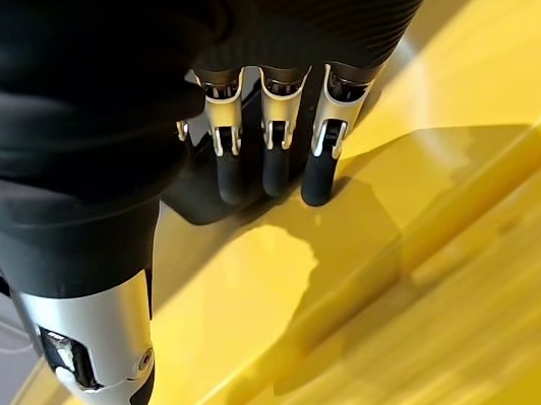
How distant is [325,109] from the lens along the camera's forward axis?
0.130 metres

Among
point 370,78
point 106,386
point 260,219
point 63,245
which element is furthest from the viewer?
point 260,219

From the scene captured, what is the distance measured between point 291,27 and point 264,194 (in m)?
0.125

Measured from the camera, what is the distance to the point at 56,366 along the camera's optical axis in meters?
0.076

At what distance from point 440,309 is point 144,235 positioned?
0.086 m

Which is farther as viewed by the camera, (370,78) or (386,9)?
(370,78)

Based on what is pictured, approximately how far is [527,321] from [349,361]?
1.97 inches

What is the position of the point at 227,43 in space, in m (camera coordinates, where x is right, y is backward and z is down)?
(-0.009, -0.068, -0.032)

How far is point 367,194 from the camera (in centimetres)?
13.5

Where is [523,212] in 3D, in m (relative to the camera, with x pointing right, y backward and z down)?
(0.072, -0.095, 0.003)

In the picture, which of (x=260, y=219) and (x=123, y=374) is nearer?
(x=123, y=374)

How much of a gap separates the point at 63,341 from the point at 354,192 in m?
0.116

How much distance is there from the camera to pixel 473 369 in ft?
0.284

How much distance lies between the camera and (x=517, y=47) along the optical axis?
12.9cm

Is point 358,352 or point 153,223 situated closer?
point 153,223

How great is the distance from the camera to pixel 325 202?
5.88 inches

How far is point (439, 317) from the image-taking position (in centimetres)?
9.4

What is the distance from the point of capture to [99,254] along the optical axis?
63mm

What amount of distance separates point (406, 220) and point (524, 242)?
3.3 centimetres

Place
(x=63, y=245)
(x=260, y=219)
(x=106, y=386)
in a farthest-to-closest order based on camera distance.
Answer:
1. (x=260, y=219)
2. (x=106, y=386)
3. (x=63, y=245)

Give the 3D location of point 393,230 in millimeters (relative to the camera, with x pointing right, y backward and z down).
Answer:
(44, -116, 10)

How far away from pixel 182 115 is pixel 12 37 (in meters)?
0.025

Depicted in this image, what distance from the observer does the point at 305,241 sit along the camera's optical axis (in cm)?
14.3
